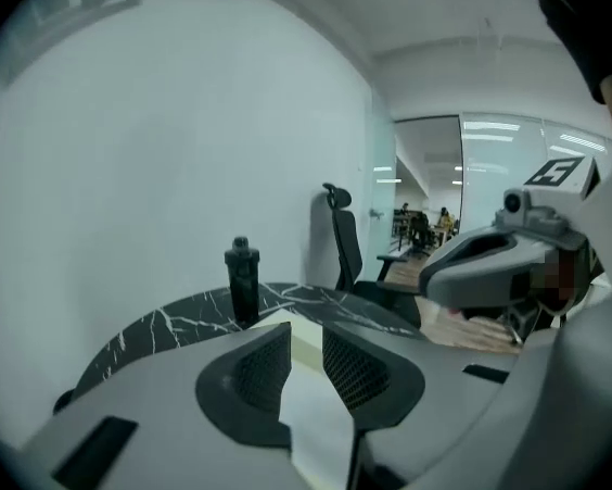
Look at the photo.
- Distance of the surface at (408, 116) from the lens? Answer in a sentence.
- From the lens, the surface at (408, 116) is about 170 centimetres away.
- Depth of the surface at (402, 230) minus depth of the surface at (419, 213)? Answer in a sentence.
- The surface at (402, 230) is more remote from the camera than the surface at (419, 213) by 52 centimetres.
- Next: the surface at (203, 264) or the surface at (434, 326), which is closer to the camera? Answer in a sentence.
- Of the surface at (203, 264) and the surface at (434, 326), the lower depth value goes to the surface at (203, 264).
